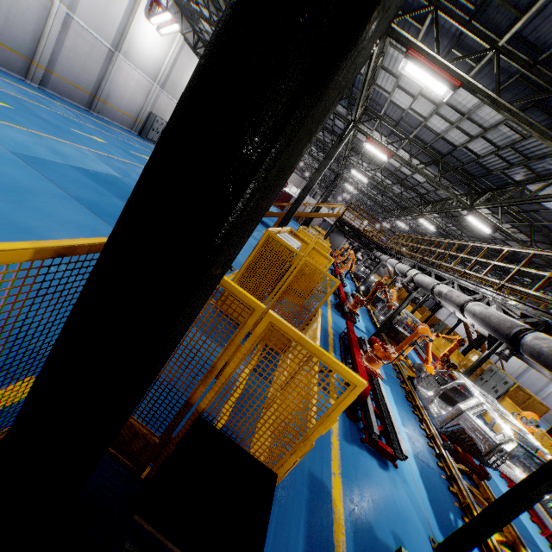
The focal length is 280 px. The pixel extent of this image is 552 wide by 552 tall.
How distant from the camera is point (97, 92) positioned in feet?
59.3

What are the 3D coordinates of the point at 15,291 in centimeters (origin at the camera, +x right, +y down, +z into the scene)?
(-347, 21, 368)

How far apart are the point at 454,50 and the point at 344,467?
11.0 m

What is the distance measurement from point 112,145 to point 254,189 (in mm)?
16966

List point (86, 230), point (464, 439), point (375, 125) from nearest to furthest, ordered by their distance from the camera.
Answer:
point (86, 230) < point (464, 439) < point (375, 125)

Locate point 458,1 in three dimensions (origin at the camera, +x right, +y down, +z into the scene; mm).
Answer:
(4461, -6718, 6750)

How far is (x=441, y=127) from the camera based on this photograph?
39.0ft

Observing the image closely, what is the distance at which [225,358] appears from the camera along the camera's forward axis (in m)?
2.33

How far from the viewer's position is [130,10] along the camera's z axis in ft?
54.8

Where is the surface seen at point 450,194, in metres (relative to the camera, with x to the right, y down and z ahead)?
(9.14, -4.27, 14.45)

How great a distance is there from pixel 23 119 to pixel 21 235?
26.3 feet

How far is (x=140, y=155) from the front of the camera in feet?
53.9

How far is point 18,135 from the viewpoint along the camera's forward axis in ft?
26.3

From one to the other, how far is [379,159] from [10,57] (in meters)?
22.1

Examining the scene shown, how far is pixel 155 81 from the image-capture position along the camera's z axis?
69.9 ft

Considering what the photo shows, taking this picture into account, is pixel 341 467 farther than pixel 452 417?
No

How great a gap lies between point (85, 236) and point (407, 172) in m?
19.9

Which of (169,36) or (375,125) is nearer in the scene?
(375,125)

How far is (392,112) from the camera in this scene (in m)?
13.4

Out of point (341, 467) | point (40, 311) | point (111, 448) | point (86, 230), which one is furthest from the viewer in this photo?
point (86, 230)

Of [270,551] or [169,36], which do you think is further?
[169,36]

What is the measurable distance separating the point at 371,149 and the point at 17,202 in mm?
15074

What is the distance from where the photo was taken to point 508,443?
18.8 ft
